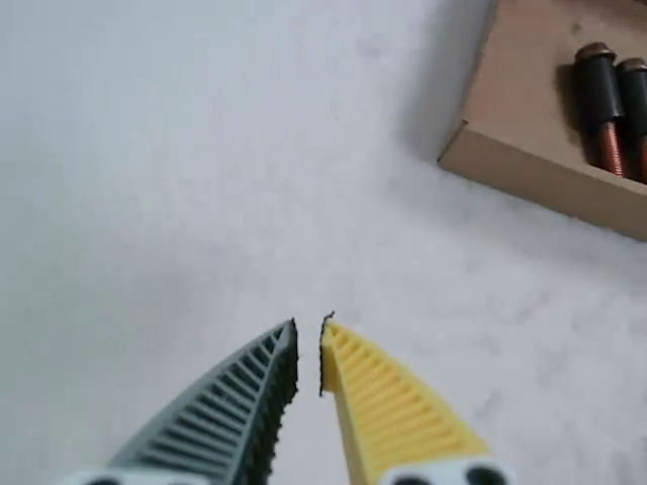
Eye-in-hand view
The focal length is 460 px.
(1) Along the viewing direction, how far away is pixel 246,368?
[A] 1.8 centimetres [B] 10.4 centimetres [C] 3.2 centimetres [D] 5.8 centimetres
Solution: [B] 10.4 centimetres
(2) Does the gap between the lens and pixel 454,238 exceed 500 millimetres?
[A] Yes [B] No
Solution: [B] No
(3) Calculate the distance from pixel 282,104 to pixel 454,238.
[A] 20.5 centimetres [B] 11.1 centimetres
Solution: [B] 11.1 centimetres
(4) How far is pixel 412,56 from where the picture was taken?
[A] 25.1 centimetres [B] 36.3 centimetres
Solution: [A] 25.1 centimetres
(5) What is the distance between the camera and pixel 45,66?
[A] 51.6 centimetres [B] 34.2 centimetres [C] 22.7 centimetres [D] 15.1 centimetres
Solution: [C] 22.7 centimetres
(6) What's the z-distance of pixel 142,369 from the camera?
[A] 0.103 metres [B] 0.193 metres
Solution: [B] 0.193 metres
